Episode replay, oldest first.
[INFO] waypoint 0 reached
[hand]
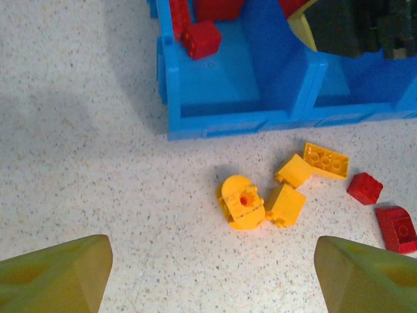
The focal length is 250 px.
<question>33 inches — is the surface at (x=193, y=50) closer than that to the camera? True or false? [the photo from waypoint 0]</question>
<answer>true</answer>
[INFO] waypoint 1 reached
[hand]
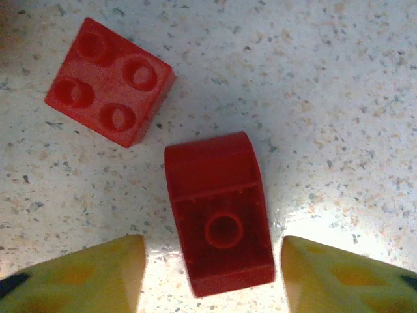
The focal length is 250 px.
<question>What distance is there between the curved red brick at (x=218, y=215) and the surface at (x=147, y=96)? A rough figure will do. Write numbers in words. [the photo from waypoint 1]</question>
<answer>two inches</answer>
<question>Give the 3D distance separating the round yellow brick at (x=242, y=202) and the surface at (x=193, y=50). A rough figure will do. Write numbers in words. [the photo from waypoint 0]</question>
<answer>eight inches</answer>
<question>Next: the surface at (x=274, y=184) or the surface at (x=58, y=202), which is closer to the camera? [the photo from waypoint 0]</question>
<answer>the surface at (x=58, y=202)</answer>
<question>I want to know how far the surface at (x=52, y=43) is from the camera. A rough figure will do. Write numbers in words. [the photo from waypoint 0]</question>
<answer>thirteen inches</answer>
